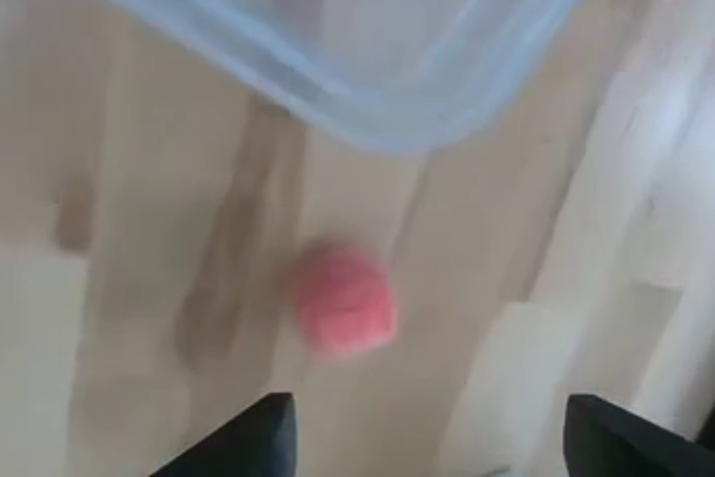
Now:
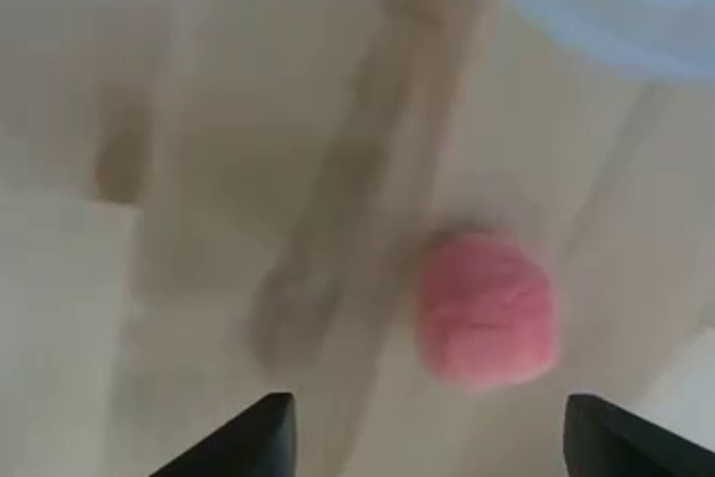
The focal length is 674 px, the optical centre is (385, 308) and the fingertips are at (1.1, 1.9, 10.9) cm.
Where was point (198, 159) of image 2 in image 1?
[129, 215]
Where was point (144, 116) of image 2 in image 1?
[86, 184]
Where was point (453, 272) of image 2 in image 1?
[319, 278]
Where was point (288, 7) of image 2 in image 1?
[186, 107]
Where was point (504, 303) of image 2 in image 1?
[356, 293]
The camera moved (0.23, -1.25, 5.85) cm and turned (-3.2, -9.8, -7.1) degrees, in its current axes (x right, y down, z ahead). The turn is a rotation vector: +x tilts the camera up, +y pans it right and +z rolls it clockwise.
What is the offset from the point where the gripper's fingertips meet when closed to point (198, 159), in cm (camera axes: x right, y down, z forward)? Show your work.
In image 1: (129, 215)
Lens distortion: small
With the camera's turn undone = (129, 215) rotated by (3.2, 9.8, 7.1) degrees = (267, 159)
Disparity in x = 267 − 198 = 69 px
Pixels from centre = 267 − 385 = -118 px
Depth = (focal length × move right − pixels from centre × move ahead) / disparity = (674 × 0.23 − (-118) × 5.85) / 69 = (155.02 − (-690.3)) / 69 = 845.32 / 69 = 12.3 cm
Right of the camera = (x − centre x) × depth / focal length = (198 − 385) × 12.3 / 674 = -3.4 cm
Down from the camera = (y − centre y) × depth / focal length = (159 − 308) × 12.3 / 674 = -2.7 cm
Offset = (right, down, depth) − fingertips = (-3.4, -2.7, 12.3) − (1.1, 1.9, 10.9) = (-4.5, -4.6, 1.4) cm
Would closing now pinch that exact spot? no
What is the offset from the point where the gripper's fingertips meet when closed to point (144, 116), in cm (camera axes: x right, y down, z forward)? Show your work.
In image 1: (86, 184)
Lens distortion: small
With the camera's turn undone = (86, 184) rotated by (3.2, 9.8, 7.1) degrees = (231, 125)
Disparity in x = 231 − 144 = 87 px
Pixels from centre = 231 − 385 = -154 px
Depth = (focal length × move right − pixels from centre × move ahead) / disparity = (674 × 0.23 − (-154) × 5.85) / 87 = (155.02 − (-900.9)) / 87 = 1055.92 / 87 = 12.1 cm
Right of the camera = (x − centre x) × depth / focal length = (144 − 385) × 12.1 / 674 = -4.3 cm
Down from the camera = (y − centre y) × depth / focal length = (116 − 308) × 12.1 / 674 = -3.4 cm
Offset = (right, down, depth) − fingertips = (-4.3, -3.4, 12.1) − (1.1, 1.9, 10.9) = (-5.4, -5.3, 1.2) cm
Would closing now pinch that exact spot? no
